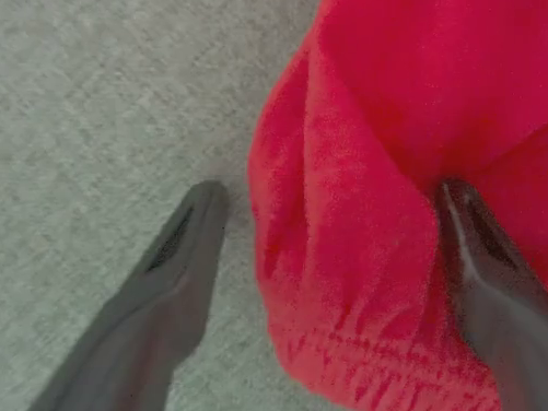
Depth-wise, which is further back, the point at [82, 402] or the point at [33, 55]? point at [33, 55]
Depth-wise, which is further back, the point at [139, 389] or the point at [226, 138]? point at [226, 138]
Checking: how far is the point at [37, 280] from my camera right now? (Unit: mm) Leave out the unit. 109
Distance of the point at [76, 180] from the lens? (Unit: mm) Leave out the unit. 106
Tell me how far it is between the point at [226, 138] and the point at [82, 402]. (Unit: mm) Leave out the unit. 52
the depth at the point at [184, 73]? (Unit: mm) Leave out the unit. 102
